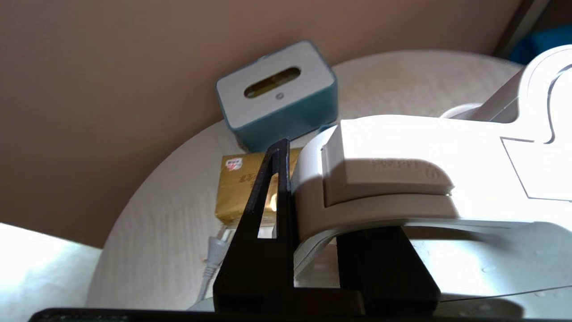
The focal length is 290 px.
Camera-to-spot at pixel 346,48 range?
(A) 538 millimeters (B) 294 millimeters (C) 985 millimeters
(A)
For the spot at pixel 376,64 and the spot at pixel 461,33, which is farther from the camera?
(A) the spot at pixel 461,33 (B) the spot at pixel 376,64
(A)
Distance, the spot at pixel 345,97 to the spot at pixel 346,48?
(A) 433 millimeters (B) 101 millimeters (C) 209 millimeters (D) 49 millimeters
(B)
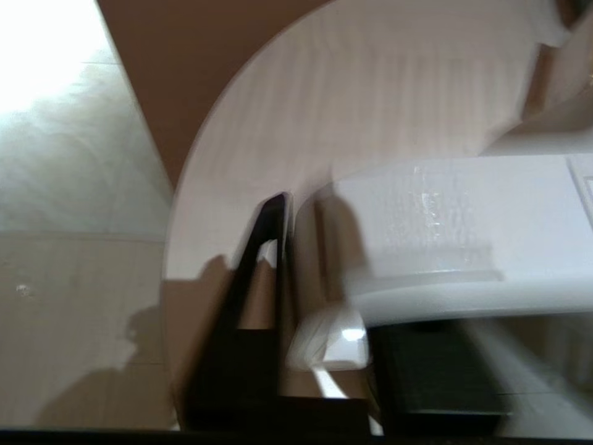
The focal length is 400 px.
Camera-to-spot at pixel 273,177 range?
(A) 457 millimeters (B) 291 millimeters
(B)
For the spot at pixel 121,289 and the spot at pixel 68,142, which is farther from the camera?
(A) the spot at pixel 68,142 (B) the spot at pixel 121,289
(A)
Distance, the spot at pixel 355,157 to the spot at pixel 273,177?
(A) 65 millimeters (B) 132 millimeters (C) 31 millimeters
(A)
